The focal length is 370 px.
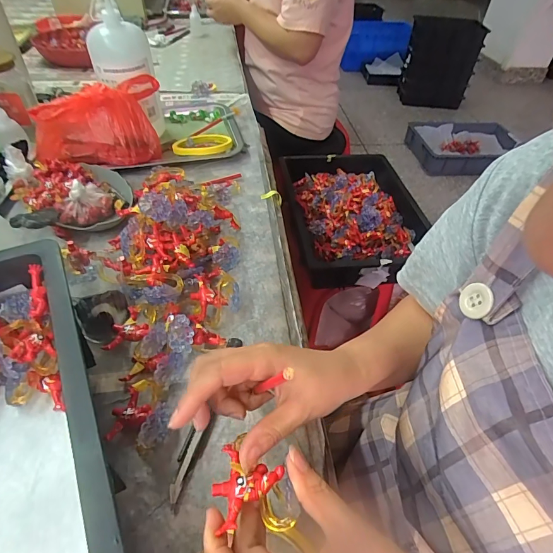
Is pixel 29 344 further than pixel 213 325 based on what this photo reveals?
No

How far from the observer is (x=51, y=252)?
34.7 centimetres

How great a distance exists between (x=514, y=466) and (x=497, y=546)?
0.052 m

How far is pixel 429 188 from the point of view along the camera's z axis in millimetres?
1821

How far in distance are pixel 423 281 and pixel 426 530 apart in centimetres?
20.3

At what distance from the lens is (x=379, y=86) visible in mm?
2417

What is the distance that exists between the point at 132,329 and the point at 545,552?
1.120 feet

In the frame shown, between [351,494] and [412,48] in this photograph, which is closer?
[351,494]

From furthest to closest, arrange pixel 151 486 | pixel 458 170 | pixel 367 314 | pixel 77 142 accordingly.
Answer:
1. pixel 458 170
2. pixel 367 314
3. pixel 77 142
4. pixel 151 486

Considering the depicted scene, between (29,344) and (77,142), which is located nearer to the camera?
(29,344)

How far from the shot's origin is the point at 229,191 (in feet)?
1.825

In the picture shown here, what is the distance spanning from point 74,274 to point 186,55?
0.764 m

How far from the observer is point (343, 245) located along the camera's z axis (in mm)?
797

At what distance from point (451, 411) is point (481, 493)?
4.8cm

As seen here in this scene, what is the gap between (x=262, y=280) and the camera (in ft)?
1.490

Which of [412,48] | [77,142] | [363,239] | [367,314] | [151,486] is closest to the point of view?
[151,486]

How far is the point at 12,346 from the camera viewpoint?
32.6cm

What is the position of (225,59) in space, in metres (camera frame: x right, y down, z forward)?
(-0.131, -0.561, 0.960)

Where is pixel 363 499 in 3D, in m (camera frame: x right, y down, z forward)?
(0.088, 0.224, 0.374)

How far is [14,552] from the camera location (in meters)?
0.258

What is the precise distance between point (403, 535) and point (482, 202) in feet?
0.969

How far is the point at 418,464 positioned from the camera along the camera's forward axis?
0.292 meters

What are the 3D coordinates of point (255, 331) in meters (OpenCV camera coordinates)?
(-0.023, 0.060, 0.402)
